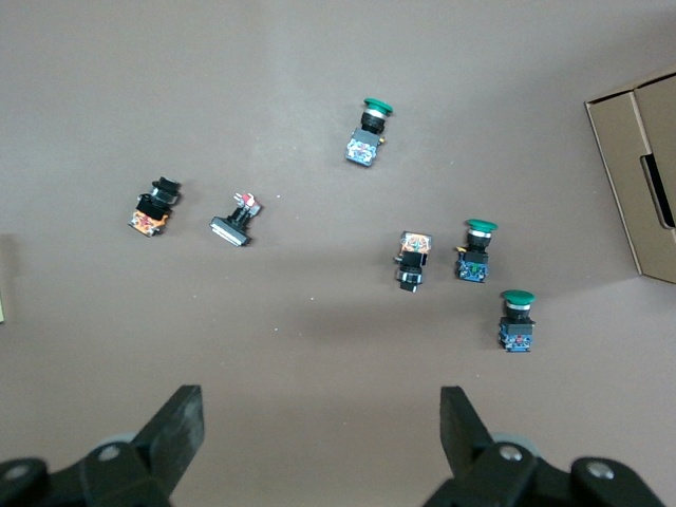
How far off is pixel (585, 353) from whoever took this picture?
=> 56.0 cm.
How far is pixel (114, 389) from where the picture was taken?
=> 58.7 cm.
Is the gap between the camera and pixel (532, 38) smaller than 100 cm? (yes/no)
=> Yes.
